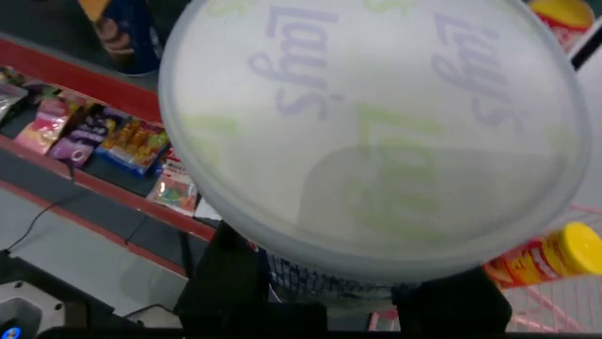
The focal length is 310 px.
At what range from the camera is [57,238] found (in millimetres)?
1171

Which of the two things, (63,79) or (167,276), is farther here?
(167,276)

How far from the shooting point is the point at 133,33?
1.089 ft

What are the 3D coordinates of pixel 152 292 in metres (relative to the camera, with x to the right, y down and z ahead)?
(-0.506, 0.419, 1.076)

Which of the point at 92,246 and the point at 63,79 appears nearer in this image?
the point at 63,79

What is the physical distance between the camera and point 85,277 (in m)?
1.105

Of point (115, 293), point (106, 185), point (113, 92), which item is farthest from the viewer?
point (115, 293)

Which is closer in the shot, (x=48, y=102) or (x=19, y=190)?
(x=48, y=102)

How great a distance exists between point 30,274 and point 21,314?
46 millimetres

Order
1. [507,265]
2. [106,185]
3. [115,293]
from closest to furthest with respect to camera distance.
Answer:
[507,265] < [106,185] < [115,293]

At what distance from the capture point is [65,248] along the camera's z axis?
115.5cm

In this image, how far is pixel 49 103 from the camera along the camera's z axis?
87.2 centimetres

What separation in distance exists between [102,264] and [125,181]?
0.557m

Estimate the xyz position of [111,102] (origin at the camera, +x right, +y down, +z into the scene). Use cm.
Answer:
(-24.0, -8.8, 39.6)

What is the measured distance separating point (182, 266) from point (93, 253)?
367mm

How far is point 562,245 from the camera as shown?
397mm

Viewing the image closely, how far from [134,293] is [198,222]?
1.888 feet

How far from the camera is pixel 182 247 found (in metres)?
1.081

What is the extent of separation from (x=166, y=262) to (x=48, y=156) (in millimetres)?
483

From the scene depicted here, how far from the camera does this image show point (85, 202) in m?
1.168

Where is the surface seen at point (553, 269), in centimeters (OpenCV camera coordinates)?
(33.7, 13.0, 41.3)

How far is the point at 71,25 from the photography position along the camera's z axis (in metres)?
0.427

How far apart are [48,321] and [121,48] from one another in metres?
0.315
